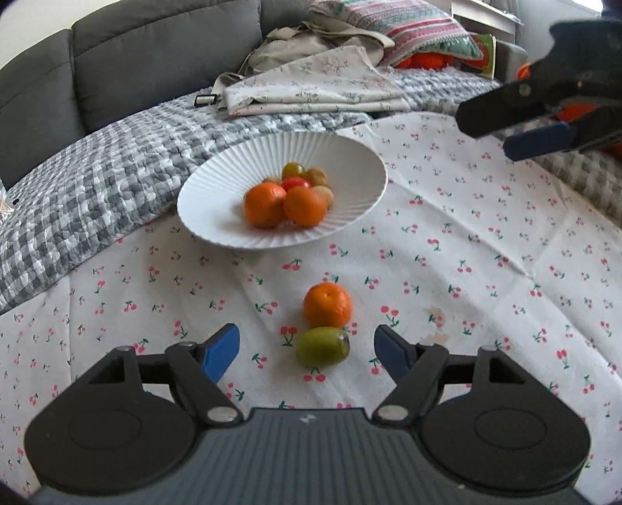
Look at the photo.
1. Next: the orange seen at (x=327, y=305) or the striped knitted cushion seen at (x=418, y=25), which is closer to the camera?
The orange
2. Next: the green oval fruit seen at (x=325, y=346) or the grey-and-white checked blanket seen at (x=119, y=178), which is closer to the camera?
The green oval fruit
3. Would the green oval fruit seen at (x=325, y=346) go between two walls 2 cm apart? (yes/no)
No
